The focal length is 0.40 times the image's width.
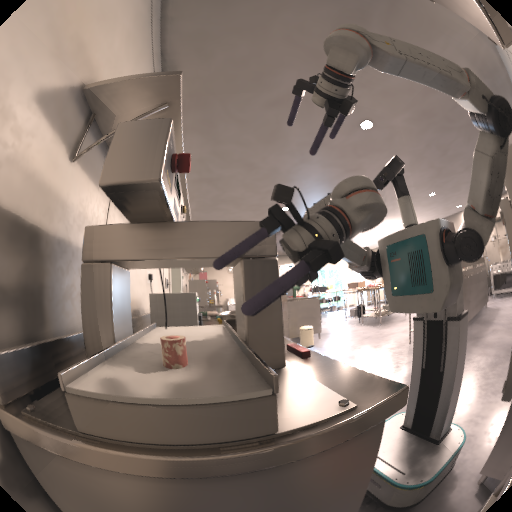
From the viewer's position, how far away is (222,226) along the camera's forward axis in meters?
0.406

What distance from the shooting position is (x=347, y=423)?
17.4cm

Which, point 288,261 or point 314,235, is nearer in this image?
point 314,235

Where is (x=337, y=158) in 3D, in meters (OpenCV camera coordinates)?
(0.956, -1.143, 2.118)

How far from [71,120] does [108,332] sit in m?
0.508

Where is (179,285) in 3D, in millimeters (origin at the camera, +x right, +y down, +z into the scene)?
(-1173, 452, 3011)

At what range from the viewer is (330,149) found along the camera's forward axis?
6.420 ft

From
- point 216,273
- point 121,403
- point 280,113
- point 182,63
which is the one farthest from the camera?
point 216,273

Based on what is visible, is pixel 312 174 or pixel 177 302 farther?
pixel 312 174

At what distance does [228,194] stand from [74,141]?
2.666 m

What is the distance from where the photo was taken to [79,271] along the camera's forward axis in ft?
1.369

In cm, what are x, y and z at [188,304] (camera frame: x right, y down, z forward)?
(-31.4, 22.5, 91.1)

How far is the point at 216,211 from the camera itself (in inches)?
137.68

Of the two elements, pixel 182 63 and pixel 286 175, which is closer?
pixel 182 63

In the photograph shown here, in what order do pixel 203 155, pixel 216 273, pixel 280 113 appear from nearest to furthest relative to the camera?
pixel 280 113, pixel 203 155, pixel 216 273

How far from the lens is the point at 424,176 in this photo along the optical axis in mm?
2298

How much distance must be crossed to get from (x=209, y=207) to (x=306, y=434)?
11.136 feet

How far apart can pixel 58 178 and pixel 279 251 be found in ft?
23.963

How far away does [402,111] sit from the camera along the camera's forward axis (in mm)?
1237

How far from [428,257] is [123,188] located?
2.594 ft

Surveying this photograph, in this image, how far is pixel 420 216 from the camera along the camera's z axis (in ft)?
13.529

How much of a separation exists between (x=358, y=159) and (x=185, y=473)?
275.9 centimetres

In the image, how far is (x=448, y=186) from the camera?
8.092ft
